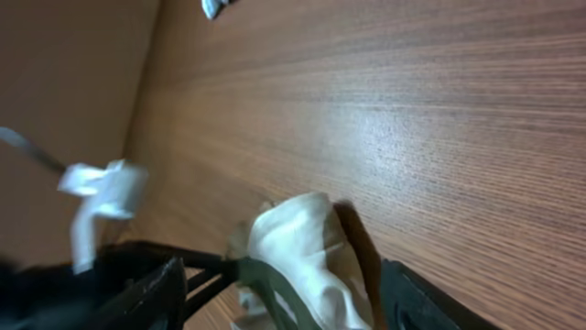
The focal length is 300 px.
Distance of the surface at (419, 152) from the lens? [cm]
20.1cm from the camera.
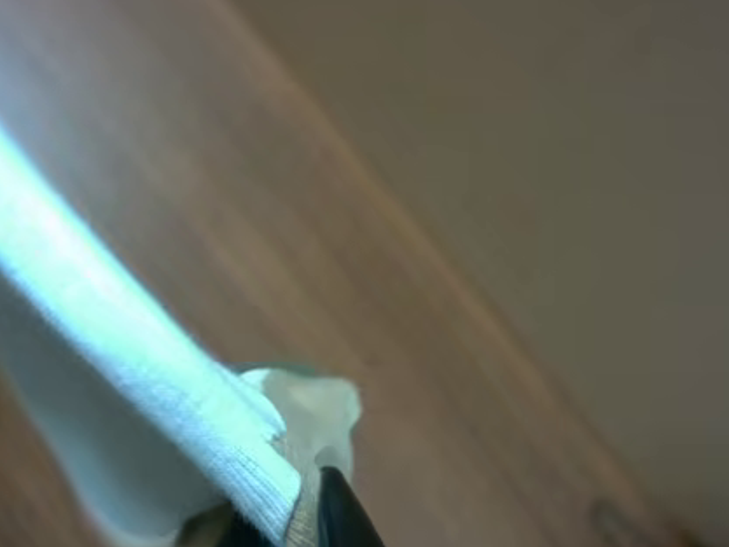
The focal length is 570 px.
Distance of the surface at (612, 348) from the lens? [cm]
45.9cm from the camera.
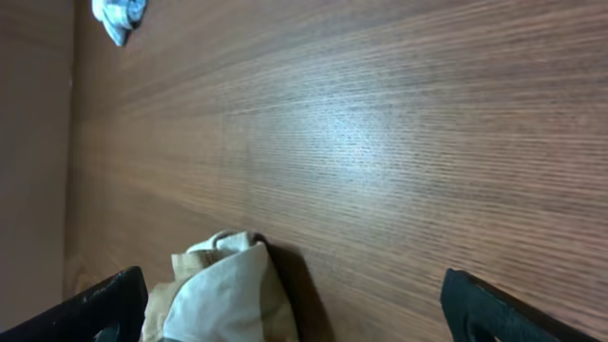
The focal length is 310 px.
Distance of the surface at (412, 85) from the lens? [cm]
17.6cm from the camera.
